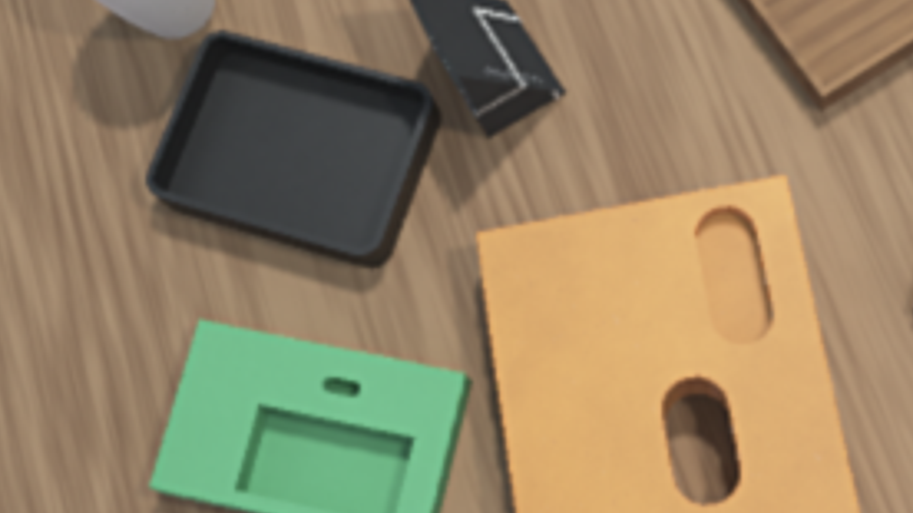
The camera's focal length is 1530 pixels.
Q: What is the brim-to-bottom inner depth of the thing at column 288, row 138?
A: 1.5cm
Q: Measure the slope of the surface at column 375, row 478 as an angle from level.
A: 0°
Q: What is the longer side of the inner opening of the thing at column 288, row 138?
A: 8.3cm
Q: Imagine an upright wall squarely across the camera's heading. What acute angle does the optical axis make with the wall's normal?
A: 70°
